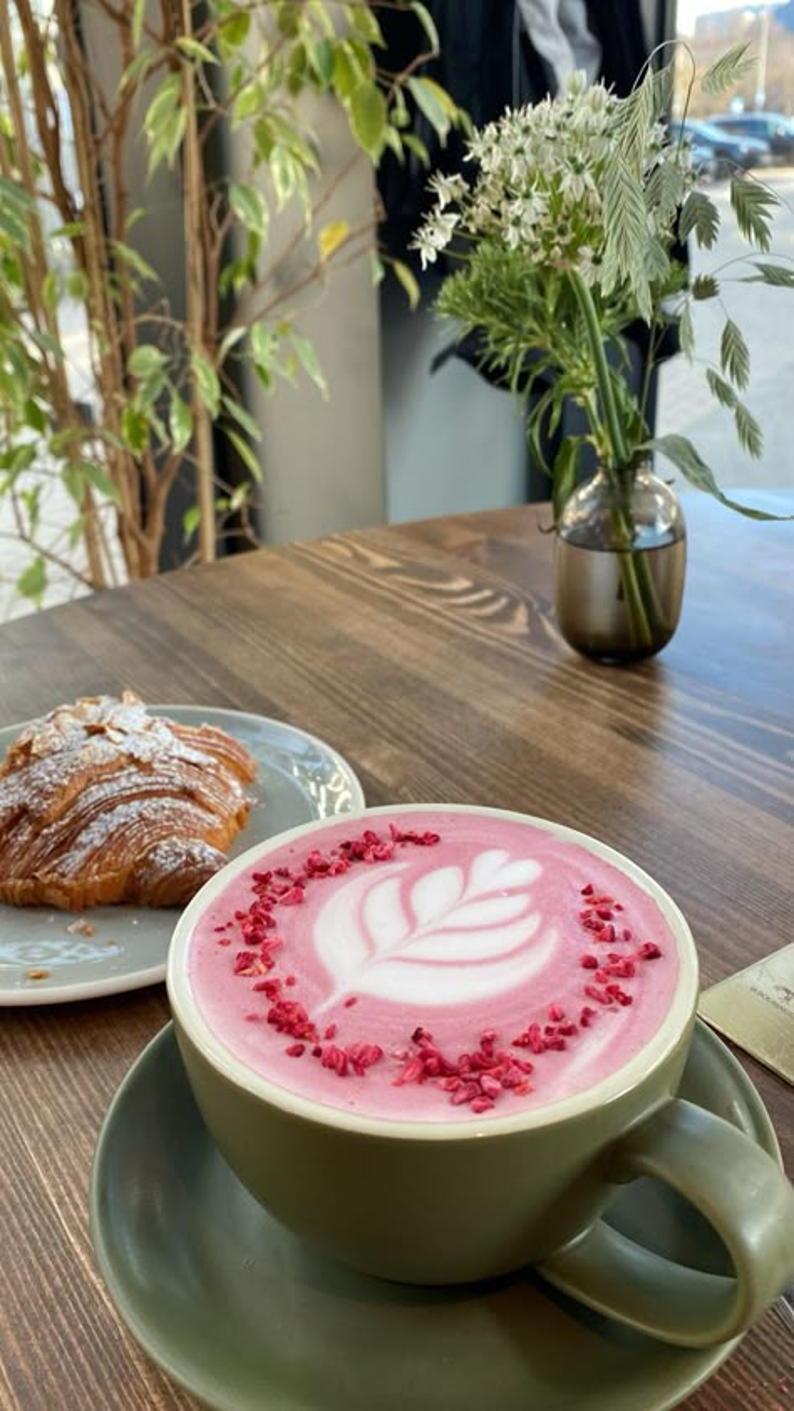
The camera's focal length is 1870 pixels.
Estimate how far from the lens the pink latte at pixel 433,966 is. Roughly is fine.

15 in

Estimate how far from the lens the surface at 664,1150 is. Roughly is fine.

14 in

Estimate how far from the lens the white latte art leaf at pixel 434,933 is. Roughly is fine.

16 in

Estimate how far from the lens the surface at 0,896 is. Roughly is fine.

20 in

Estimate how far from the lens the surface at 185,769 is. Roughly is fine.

21 in

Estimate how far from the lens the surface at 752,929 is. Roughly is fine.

19 in

